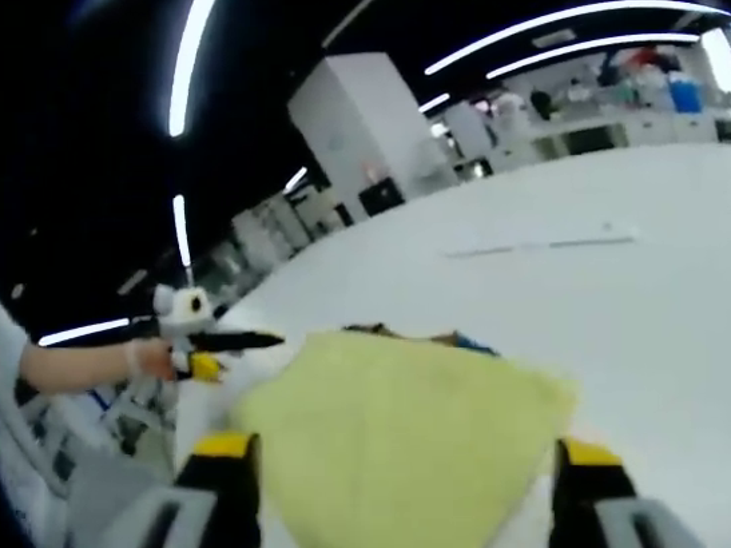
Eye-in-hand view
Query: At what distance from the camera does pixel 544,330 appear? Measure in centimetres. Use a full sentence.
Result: From where the picture was taken, pixel 544,330 is about 19.2 cm away.
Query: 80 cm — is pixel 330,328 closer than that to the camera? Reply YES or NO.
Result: YES
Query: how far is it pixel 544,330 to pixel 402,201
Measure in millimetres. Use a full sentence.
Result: The vector from pixel 544,330 to pixel 402,201 has a length of 2645 mm.
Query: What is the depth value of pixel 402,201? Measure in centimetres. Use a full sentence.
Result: Pixel 402,201 appears at a camera distance of 271.3 cm.
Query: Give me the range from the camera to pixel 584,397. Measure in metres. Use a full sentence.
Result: Looking through the camera, pixel 584,397 is about 0.121 m away.
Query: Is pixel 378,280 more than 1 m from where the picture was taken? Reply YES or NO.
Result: NO
